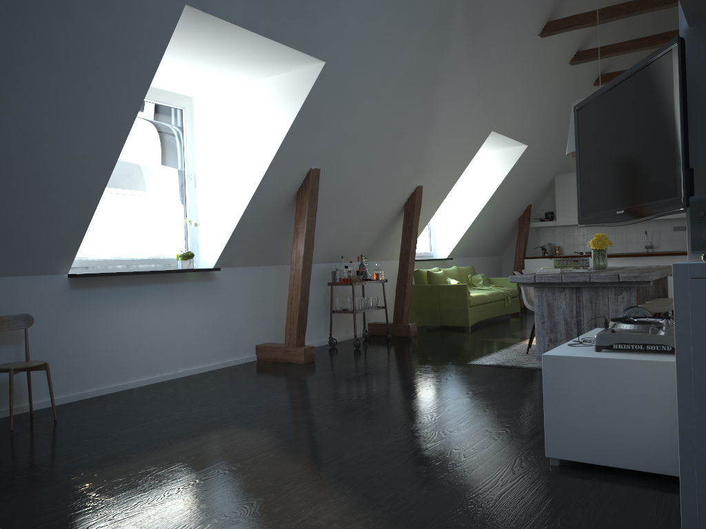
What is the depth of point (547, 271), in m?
5.571
